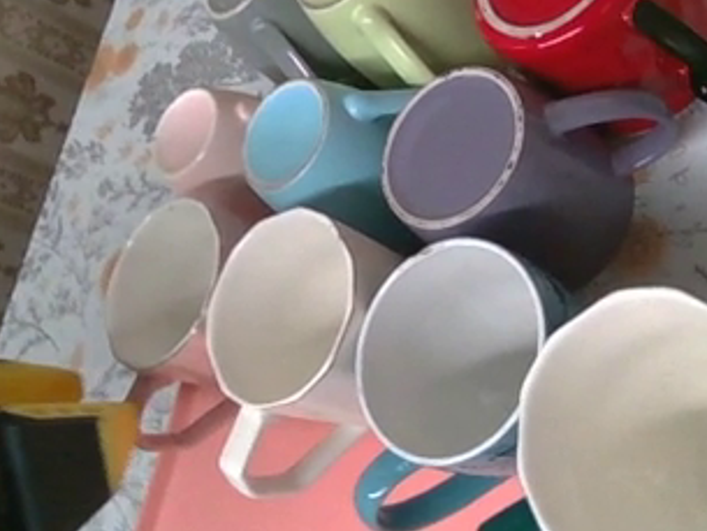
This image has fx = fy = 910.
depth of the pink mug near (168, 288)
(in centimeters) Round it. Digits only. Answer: 47
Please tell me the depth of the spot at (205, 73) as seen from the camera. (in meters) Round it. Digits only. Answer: 0.68
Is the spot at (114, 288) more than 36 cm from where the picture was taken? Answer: Yes
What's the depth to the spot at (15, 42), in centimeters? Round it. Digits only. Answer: 83
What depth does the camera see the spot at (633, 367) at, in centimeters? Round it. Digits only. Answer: 29
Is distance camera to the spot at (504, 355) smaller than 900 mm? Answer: Yes
